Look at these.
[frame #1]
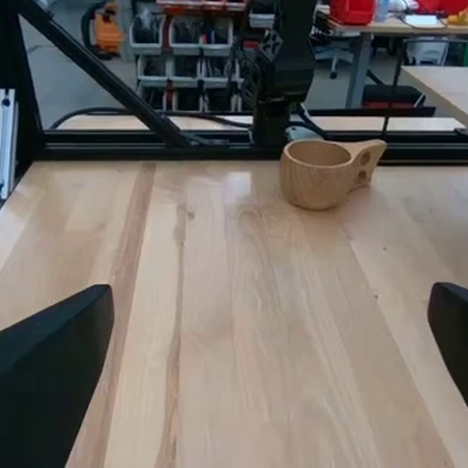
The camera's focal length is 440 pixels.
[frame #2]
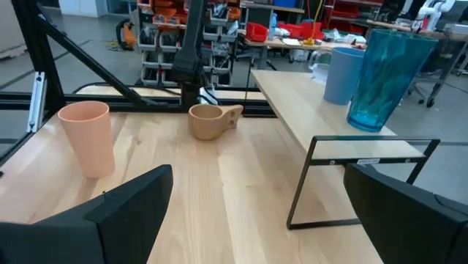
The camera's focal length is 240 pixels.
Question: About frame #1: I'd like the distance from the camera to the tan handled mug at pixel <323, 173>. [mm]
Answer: 519 mm.

